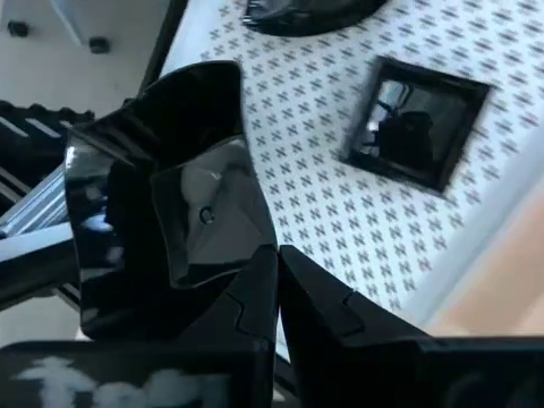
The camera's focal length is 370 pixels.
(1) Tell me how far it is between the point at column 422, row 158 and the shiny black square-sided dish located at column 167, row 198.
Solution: roughly 5.6 inches
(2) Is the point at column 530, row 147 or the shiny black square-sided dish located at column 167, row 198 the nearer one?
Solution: It's the shiny black square-sided dish located at column 167, row 198.
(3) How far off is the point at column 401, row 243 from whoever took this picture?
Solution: Depth: 9.1 inches.
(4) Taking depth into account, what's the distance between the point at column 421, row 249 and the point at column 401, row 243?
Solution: Somewhere around 0.5 inches.
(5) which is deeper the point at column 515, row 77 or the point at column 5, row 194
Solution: The more distant is the point at column 5, row 194.
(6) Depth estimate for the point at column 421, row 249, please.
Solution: It's about 9.0 inches away.
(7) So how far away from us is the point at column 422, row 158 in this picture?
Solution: Around 8.2 inches.
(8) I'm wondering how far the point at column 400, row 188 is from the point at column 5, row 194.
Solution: I'd say 13.1 inches.
